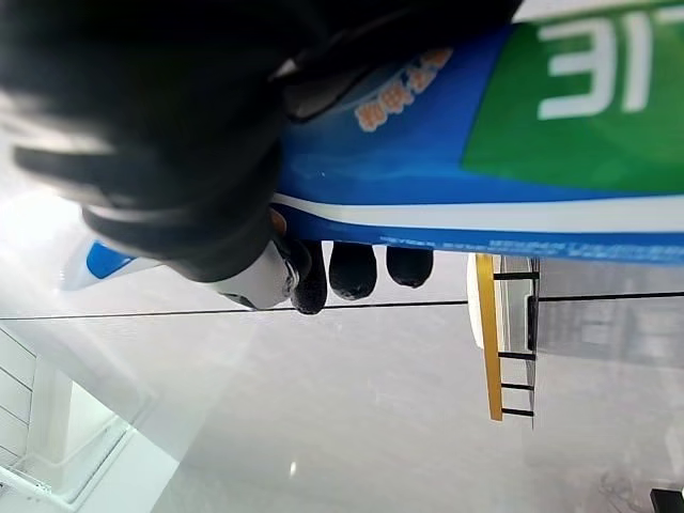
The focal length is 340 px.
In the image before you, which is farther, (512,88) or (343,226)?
(343,226)

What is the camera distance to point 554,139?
2.61 inches

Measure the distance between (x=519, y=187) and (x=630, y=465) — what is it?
833mm

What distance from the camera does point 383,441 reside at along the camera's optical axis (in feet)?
2.83

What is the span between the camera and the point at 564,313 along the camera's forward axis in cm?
48.4

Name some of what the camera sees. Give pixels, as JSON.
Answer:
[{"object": "tube", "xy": [512, 159]}]

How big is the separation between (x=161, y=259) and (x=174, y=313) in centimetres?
75.4

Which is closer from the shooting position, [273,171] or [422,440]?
[273,171]

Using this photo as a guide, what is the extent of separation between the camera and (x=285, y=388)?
0.85 meters

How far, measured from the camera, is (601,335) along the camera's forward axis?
48.0 centimetres

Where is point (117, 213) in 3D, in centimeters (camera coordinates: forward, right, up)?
(7.4, -4.5, 1.3)

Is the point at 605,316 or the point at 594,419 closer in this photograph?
the point at 605,316

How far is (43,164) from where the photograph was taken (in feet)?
0.21

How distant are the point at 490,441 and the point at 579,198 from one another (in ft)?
2.70

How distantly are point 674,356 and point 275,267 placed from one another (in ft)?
2.01

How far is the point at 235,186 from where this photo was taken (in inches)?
3.07

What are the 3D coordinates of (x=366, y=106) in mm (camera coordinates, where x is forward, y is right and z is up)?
(72, 9, 35)

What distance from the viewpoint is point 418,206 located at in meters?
0.08
